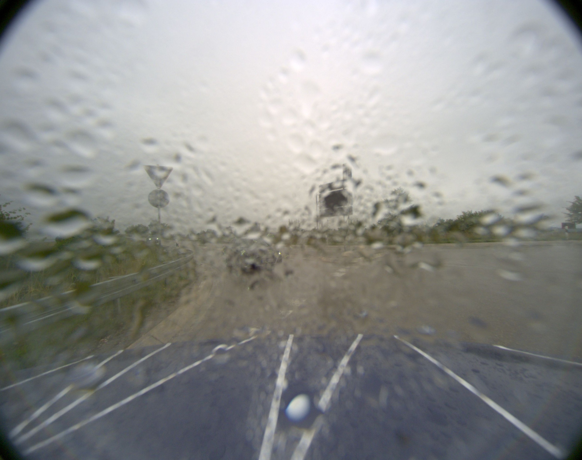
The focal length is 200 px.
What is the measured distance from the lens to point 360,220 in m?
30.7

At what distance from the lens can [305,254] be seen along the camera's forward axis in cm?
1303

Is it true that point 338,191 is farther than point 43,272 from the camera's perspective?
Yes

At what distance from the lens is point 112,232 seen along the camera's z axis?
35.5 m

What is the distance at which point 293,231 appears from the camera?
34.6 m

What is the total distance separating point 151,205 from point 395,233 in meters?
24.5

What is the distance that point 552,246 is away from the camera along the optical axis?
52.3 feet

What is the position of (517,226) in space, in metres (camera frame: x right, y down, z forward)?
(26.30, -0.73, 23.81)

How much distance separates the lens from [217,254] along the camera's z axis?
17.6m

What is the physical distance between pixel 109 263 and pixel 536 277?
15.9m

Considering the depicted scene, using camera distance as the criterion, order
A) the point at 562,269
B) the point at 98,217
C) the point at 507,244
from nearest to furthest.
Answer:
the point at 562,269, the point at 507,244, the point at 98,217

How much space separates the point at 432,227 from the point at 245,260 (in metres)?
27.4

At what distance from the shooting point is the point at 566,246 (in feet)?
52.3

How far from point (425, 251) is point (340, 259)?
6526 millimetres

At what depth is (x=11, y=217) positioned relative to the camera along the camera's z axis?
19.3ft

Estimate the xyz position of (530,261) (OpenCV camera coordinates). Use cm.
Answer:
(946, 115, 811)

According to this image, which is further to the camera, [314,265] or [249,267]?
[314,265]

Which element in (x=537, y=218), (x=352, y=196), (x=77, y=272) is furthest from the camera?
(x=537, y=218)

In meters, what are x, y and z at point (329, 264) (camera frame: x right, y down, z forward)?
(1.81, 1.58, 9.91)

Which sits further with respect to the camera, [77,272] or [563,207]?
[563,207]

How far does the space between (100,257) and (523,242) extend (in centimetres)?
2669

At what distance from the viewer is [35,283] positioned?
6282mm

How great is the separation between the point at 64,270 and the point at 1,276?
2.93 meters
